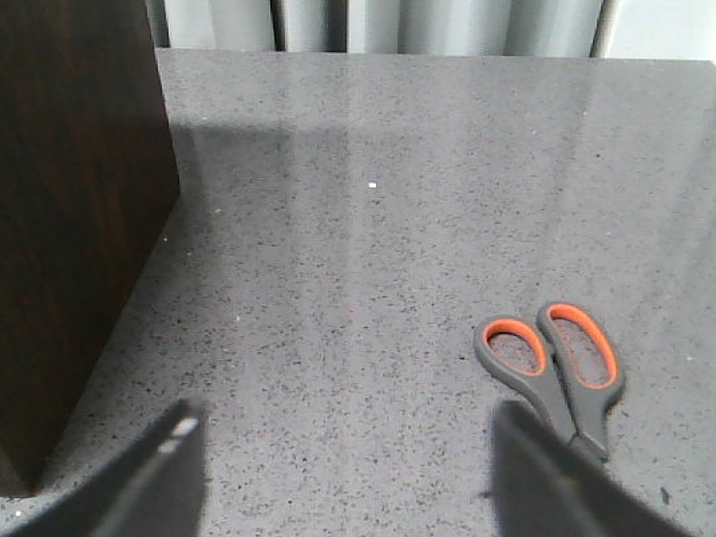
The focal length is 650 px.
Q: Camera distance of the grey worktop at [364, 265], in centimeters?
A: about 44 centimeters
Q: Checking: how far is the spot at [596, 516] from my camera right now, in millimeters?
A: about 79 millimeters
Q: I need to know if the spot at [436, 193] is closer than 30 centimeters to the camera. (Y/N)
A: N
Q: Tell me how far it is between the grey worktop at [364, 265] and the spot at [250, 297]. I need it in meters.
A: about 0.08 meters
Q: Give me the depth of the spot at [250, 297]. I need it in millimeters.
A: about 411 millimeters
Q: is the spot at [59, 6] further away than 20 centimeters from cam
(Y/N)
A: Y
